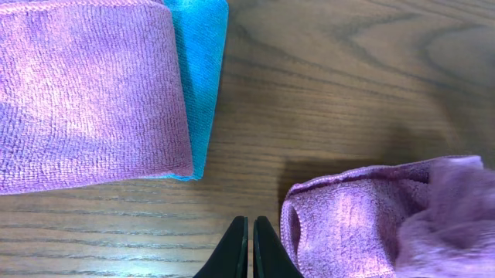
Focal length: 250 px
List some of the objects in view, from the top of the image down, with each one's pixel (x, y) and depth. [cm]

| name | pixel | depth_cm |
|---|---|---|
| blue towel | [199, 25] | 18.0 |
| purple towel | [90, 90] | 13.7 |
| purple towel | [435, 218] | 15.4 |

